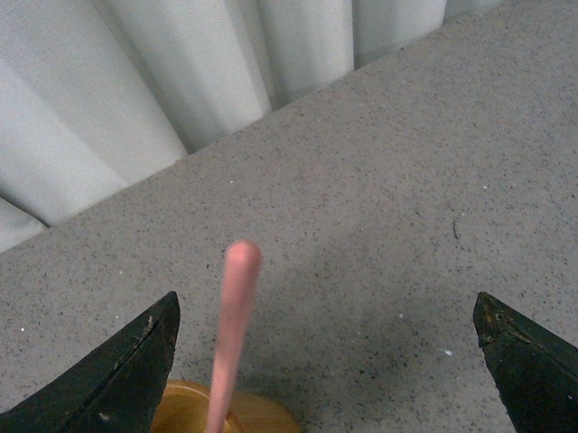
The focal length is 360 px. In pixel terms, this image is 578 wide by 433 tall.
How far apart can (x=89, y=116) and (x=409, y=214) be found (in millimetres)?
288

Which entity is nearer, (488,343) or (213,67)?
(488,343)

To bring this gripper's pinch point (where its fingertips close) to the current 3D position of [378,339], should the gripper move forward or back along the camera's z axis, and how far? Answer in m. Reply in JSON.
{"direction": "forward", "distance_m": 0.167}

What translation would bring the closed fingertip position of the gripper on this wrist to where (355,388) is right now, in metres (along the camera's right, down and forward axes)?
(0.039, 0.097, 0.154)

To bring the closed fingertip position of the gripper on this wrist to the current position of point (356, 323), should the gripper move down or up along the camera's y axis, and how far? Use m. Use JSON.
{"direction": "down", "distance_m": 0.056}

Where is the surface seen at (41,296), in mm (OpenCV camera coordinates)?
(-233, 71, 336)

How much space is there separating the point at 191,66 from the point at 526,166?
32.0 cm

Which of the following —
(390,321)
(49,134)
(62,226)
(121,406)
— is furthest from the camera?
(62,226)

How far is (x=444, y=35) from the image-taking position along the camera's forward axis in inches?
16.17

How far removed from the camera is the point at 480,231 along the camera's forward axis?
0.293 m

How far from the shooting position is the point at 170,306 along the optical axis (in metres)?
0.092

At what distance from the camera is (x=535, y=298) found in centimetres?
26.2

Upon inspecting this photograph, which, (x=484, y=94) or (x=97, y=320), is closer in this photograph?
(x=97, y=320)

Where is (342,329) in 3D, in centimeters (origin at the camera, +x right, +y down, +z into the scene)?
(4.1, 8.4, 27.5)

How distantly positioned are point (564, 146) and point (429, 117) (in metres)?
0.118

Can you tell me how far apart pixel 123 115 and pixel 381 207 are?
0.810 feet

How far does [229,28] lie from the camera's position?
309 millimetres

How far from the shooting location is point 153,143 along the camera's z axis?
0.363 metres

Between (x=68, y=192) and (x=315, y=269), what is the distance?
27.2cm

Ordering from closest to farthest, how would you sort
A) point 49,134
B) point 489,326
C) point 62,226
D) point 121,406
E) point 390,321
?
1. point 121,406
2. point 489,326
3. point 390,321
4. point 49,134
5. point 62,226

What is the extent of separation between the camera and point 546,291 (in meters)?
0.263

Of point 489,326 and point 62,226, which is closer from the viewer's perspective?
point 489,326

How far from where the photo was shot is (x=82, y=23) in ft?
0.860

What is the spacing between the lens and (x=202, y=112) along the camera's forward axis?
39.5cm

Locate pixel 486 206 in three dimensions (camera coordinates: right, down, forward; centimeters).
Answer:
(16.7, -1.3, 30.3)

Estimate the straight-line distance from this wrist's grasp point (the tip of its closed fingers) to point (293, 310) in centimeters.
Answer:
19.5

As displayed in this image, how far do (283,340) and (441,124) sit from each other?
0.831 feet
